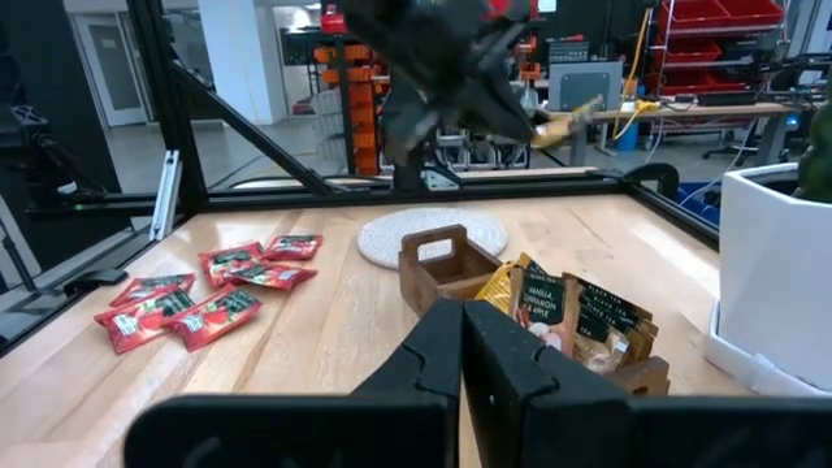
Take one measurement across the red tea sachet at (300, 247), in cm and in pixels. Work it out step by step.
Actual span ≈ 6.9 cm
Endpoints: (267, 247), (319, 247)
Span in the image = 319 - 267 = 52 px
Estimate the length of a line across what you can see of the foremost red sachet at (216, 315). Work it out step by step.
Actual span ≈ 7.3 cm
Endpoints: (181, 337), (250, 295)
Span in the image = √((250 - 181)² + (337 - 295)²) = 81 px
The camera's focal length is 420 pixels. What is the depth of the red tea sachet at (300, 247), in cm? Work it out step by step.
Depth = focal length × actual span / span in the image = 420 × 6.9 / 52 = 55.7 cm
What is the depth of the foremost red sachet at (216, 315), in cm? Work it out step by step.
Depth = focal length × actual span / span in the image = 420 × 7.3 / 81 = 37.9 cm
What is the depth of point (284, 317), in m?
0.41
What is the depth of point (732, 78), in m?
3.33
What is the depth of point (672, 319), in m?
0.38
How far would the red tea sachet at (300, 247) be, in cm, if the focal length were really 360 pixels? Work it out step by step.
Depth = focal length × actual span / span in the image = 360 × 6.9 / 52 = 47.8 cm
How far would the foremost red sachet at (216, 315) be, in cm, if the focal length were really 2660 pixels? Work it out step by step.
Depth = focal length × actual span / span in the image = 2660 × 7.3 / 81 = 239.7 cm
